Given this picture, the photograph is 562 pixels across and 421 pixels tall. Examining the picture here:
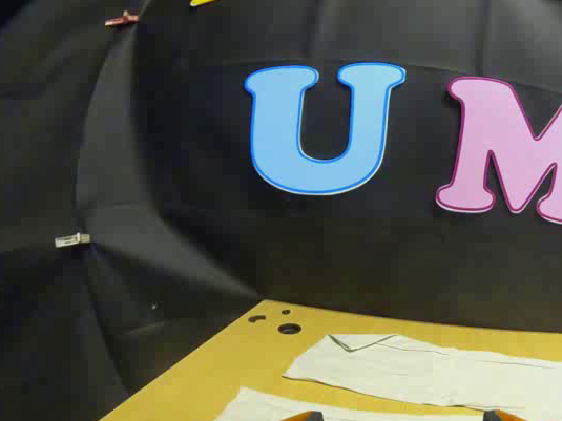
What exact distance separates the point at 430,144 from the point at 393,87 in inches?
5.82

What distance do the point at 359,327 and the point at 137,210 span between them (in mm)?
662

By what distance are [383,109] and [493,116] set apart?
0.207 meters

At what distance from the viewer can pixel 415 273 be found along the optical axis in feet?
2.155

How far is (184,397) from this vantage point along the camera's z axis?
46.0 cm

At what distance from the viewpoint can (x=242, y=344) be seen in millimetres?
638

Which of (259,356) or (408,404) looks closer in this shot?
(408,404)

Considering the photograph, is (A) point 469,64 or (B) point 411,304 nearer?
(A) point 469,64

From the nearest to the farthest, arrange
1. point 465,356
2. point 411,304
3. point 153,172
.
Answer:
point 465,356, point 411,304, point 153,172

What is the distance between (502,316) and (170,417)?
70.9 cm

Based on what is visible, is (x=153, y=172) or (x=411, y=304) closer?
(x=411, y=304)

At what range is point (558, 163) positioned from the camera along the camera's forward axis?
468 mm

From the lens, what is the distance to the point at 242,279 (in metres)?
0.849

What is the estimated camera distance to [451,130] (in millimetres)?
560

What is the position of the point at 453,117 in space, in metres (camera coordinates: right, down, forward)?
(0.302, -0.213, 0.553)

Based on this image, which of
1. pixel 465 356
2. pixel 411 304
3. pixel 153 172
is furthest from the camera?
pixel 153 172

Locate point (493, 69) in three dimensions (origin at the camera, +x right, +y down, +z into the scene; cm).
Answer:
(35.9, -32.9, 49.8)

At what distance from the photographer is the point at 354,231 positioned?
691mm

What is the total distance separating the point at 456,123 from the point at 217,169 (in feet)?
1.721

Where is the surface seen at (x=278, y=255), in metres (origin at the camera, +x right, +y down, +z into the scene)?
(-0.006, 0.118, 0.786)

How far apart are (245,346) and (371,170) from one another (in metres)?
0.467

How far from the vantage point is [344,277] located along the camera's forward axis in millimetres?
735

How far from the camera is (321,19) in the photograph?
621 mm
